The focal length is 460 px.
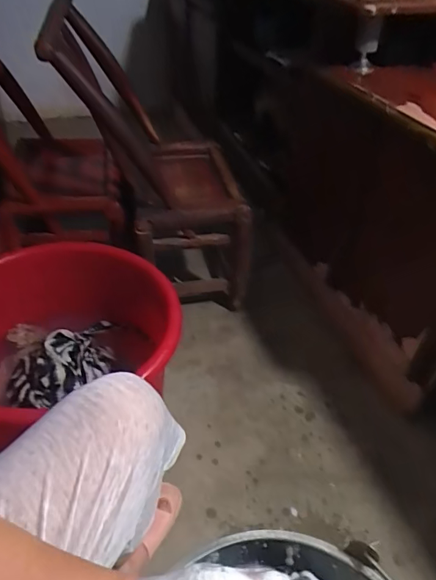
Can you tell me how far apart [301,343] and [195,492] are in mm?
450

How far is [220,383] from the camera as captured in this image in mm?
1016

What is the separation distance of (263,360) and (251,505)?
1.397 feet

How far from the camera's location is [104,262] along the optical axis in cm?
77.4

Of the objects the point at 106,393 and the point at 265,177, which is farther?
the point at 265,177

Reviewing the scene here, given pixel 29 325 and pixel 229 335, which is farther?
pixel 229 335

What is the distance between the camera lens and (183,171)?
117.5 centimetres

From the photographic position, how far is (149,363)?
600 millimetres

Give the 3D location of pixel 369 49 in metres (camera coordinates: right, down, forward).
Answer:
(0.293, -0.465, 0.910)

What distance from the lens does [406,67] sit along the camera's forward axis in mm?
974

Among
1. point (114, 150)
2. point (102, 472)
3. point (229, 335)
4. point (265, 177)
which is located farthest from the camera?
point (265, 177)

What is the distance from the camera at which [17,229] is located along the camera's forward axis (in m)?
0.967

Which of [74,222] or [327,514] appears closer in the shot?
[327,514]

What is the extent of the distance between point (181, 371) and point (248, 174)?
60.2 centimetres

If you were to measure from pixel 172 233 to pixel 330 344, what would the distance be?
17.98 inches

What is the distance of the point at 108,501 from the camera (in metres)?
0.401

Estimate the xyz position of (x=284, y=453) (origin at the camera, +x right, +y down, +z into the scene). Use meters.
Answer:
(0.131, 0.324, 0.892)

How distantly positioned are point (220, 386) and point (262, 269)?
324 mm

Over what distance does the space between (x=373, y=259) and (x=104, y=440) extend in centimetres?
72.5

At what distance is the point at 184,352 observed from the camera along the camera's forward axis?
107.0 cm

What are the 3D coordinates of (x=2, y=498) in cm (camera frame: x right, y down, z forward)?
(-18.3, 17.7, 37.6)

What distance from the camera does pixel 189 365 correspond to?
3.418 feet

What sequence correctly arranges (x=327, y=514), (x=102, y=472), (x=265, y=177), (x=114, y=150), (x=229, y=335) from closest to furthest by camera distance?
(x=102, y=472)
(x=327, y=514)
(x=114, y=150)
(x=229, y=335)
(x=265, y=177)
